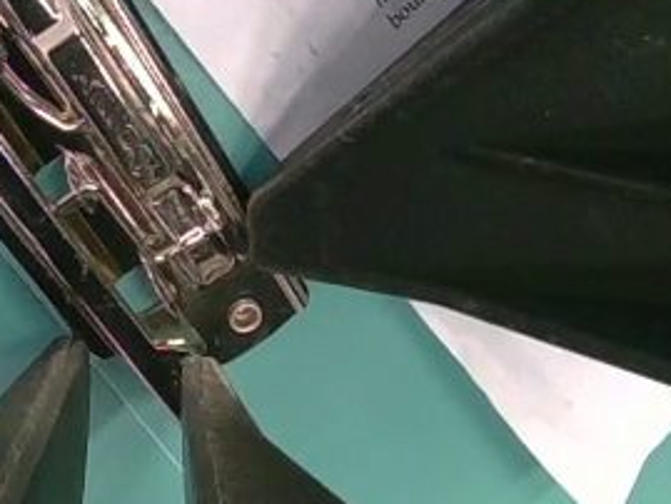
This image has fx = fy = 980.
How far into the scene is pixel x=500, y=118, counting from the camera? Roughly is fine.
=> Roughly 123 mm.
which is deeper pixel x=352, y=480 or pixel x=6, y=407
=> Farther: pixel x=352, y=480
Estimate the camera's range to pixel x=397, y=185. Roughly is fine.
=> Roughly 133 mm from the viewpoint.
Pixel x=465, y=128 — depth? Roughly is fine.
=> Around 125 mm.
